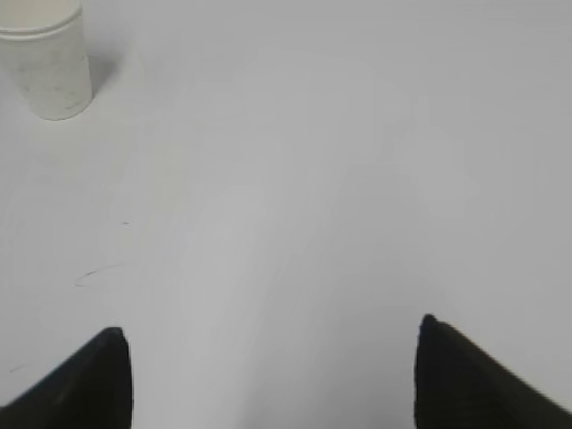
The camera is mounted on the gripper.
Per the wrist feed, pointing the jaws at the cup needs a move up.
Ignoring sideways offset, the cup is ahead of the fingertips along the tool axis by 321 mm.
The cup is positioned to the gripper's left.
